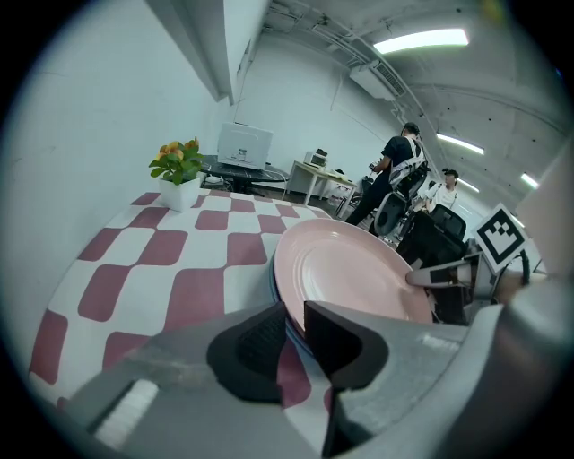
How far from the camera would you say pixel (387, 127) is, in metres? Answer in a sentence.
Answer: From where the picture was taken, pixel (387, 127) is about 2.529 m away.
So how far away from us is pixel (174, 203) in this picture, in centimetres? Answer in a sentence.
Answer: In this image, the depth of pixel (174, 203) is roughly 22.2 cm.
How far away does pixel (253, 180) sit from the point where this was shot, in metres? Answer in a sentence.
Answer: Relative to the camera, pixel (253, 180) sits at a depth of 0.669 m.
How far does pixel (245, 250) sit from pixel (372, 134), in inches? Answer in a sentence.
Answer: In the real scene, pixel (372, 134) and pixel (245, 250) are separated by 158.3 in, point to point.
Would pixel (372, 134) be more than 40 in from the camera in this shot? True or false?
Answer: true
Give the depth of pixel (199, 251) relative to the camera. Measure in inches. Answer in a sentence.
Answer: The depth of pixel (199, 251) is 7.2 in.
